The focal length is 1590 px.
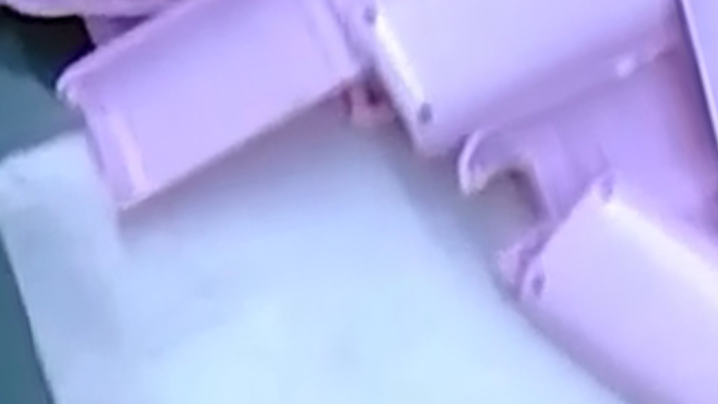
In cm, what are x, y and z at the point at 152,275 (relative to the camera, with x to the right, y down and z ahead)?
(-5.2, 1.9, 41.5)

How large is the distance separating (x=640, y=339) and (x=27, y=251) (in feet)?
0.53

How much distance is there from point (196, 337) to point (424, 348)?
5.9 centimetres

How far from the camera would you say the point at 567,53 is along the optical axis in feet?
1.27

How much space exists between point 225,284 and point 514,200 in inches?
3.04

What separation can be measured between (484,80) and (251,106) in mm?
61

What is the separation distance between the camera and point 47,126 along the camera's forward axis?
446 millimetres

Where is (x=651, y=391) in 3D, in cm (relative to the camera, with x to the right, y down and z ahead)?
(6.8, 4.5, 37.1)

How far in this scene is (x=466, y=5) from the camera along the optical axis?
1.286ft

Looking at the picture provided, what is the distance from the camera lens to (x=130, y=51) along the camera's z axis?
42.4 centimetres

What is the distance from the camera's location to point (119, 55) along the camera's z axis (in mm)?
425

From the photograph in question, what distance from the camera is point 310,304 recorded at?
0.40 metres

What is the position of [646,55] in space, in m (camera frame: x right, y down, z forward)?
(0.071, -0.036, 0.390)

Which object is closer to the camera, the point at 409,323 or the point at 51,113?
the point at 409,323

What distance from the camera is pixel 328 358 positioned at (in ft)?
1.29

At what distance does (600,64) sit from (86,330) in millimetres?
145

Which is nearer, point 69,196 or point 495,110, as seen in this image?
point 495,110

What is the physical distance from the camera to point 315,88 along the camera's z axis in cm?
40.0

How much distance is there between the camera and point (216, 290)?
0.41 meters

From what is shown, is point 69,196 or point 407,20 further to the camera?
point 69,196
